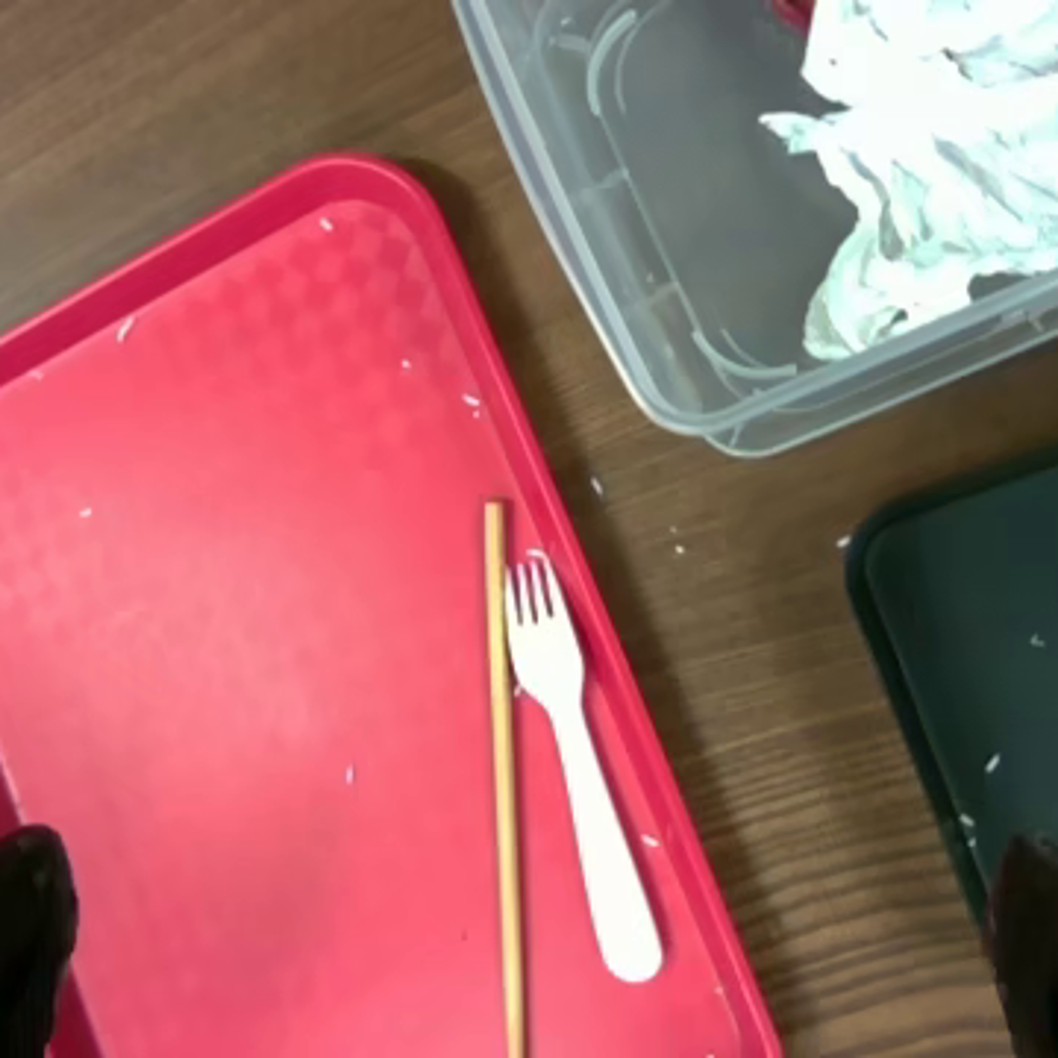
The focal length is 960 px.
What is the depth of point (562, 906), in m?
0.360
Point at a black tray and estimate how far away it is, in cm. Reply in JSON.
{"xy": [1030, 571], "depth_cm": 32.1}
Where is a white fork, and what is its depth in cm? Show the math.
Location: (548, 659)
Edge pixels: (519, 564), (640, 978)
Size in the image = sqrt((640 - 519)^2 + (978 - 564)^2) = 431 px
Physical size ≈ 15.9 cm
Distance = focal length * physical size / size in the image = 960 * 15.9 / 431 = 35.4 cm
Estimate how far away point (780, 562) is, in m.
0.342
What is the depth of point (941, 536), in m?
0.327
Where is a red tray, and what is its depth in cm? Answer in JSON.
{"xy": [174, 489], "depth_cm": 40.0}
